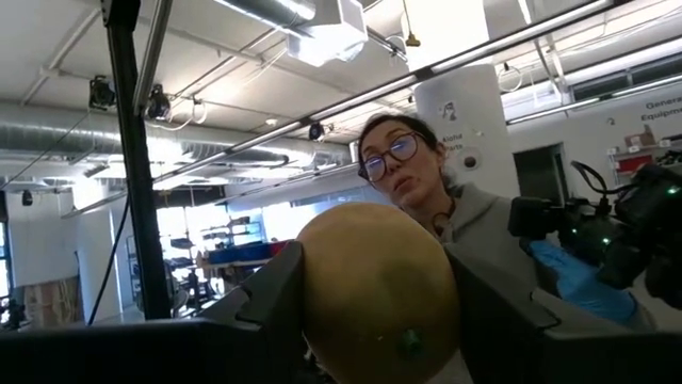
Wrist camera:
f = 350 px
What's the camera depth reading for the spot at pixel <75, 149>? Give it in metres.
The spot at pixel <75, 149> sits about 3.89 m away.

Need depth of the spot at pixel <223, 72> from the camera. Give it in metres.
Its depth is about 3.63 m.

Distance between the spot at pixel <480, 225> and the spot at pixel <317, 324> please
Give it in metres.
Around 0.60 m.

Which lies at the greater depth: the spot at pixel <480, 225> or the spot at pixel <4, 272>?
I'd go with the spot at pixel <4, 272>.

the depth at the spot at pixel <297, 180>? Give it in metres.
Approximately 5.68 m.

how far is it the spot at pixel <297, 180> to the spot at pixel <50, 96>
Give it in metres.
It comes to 3.23 m.

